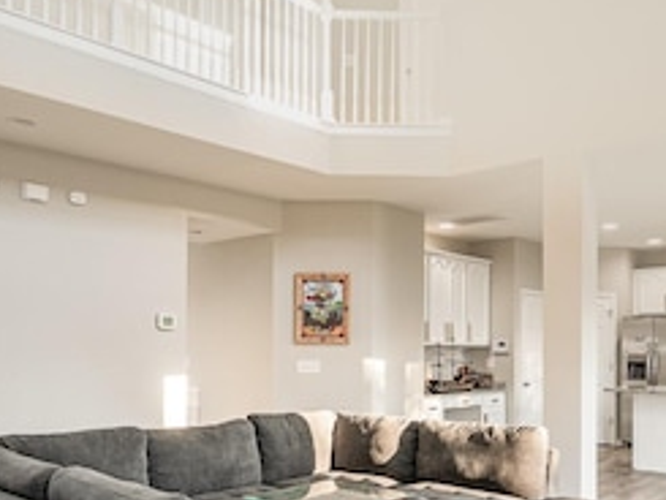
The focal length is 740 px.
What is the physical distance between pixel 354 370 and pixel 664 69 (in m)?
3.42

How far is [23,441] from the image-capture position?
142 inches

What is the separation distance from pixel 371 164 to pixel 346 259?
120 centimetres

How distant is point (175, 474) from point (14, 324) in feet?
5.35

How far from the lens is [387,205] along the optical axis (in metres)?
6.87

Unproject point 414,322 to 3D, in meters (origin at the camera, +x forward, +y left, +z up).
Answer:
(7.10, -0.79, -0.72)

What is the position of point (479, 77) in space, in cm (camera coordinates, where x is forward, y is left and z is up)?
(573, -111, 127)

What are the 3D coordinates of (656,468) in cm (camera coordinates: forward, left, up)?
(730, -328, -224)

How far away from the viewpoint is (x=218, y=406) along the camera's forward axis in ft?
23.7

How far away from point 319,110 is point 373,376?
238 cm

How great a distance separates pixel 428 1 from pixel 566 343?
322 centimetres

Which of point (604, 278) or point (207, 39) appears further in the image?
point (604, 278)

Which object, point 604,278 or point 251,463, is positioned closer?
point 251,463

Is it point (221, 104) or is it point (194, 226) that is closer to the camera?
point (221, 104)

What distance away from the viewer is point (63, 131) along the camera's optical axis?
4.75m

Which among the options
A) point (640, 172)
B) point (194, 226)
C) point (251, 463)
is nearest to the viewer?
point (251, 463)

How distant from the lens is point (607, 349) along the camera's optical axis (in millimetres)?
9863

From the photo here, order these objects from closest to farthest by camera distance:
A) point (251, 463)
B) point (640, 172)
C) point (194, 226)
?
point (251, 463) < point (640, 172) < point (194, 226)

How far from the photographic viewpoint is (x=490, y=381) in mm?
8853

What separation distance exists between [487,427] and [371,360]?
83.5 inches

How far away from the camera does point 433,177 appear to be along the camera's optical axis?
19.2ft

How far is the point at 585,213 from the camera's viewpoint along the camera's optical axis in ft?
16.9

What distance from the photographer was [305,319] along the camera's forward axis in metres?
6.73
